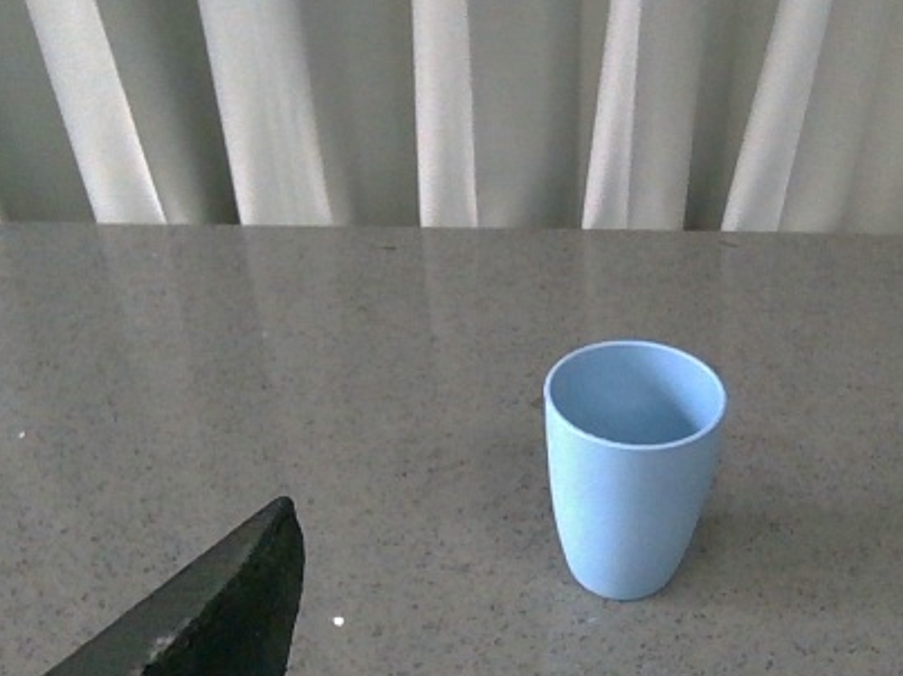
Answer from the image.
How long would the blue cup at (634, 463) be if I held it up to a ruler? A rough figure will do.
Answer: 5 inches
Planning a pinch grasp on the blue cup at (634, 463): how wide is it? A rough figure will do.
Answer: 3 inches
